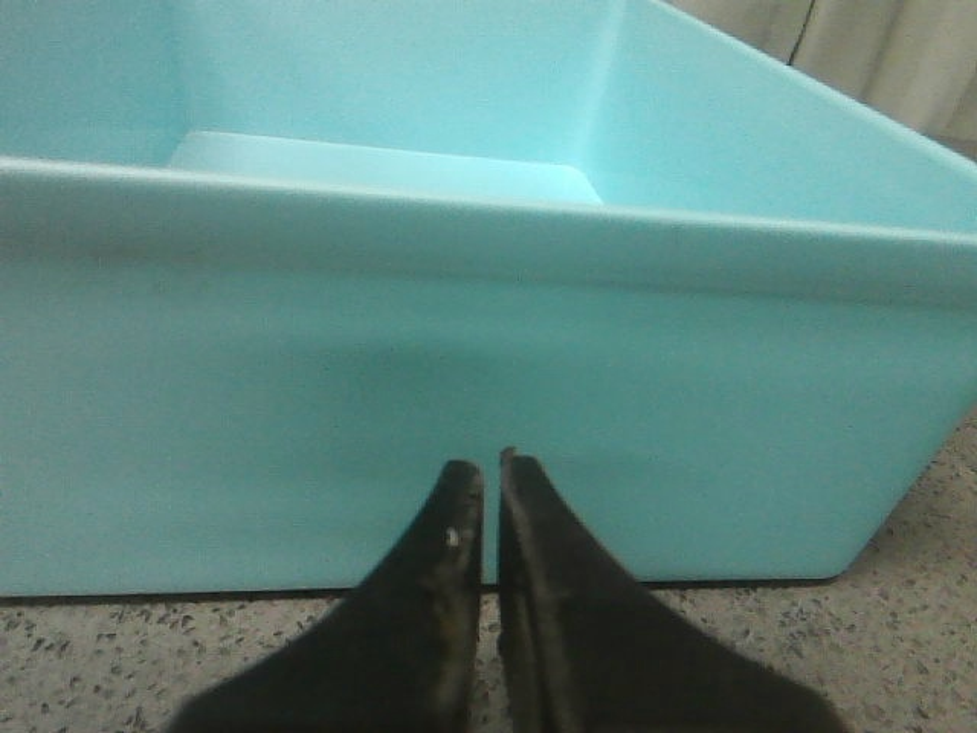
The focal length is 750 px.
Q1. How far ahead of your fingertips is the box at 457,413, counting only the way the gripper faces? [centimetres] Answer in JSON.
A1. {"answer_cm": 3.7}

